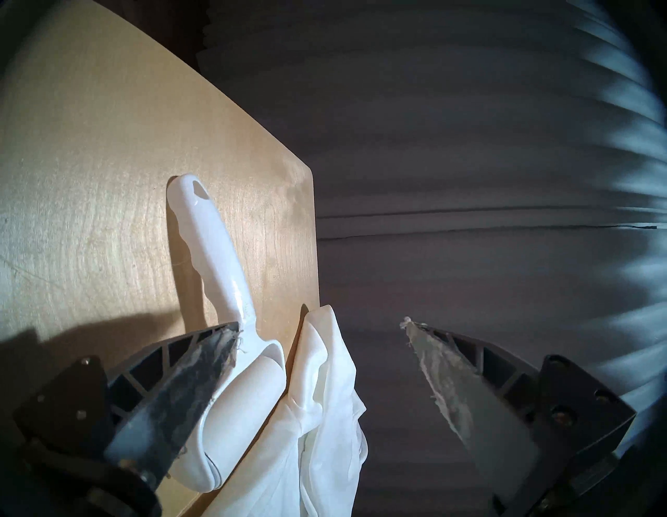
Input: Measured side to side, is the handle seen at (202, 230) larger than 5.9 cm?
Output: No
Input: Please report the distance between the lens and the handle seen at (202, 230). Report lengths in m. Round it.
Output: 0.15 m
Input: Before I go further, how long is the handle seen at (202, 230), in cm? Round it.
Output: 10 cm
